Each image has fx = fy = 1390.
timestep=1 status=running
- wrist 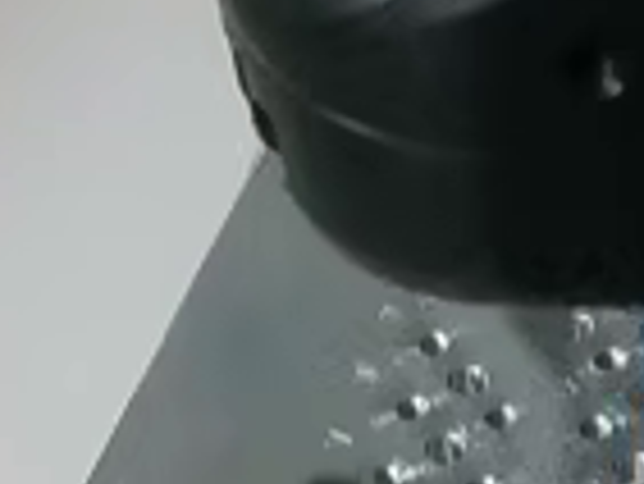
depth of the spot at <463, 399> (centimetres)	29.6
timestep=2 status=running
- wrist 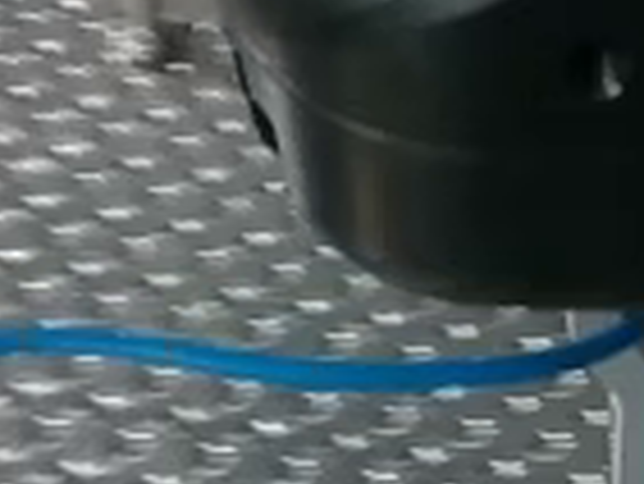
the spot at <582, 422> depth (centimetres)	34.2
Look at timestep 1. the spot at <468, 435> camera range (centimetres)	28.8
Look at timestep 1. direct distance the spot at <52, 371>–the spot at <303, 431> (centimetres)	110.1
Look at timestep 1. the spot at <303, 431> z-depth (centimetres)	29.7
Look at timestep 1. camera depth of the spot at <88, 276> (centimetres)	145.4
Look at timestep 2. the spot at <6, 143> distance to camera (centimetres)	41.5
